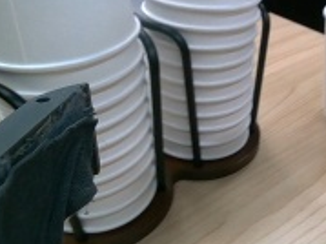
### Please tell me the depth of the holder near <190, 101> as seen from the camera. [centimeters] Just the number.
28.7

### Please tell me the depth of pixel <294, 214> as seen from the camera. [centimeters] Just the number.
28.9

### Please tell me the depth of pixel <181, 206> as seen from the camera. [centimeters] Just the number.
30.8

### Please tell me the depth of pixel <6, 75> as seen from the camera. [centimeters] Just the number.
21.2

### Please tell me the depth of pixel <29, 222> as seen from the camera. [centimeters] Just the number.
7.8

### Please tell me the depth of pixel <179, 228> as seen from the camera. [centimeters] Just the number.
29.1

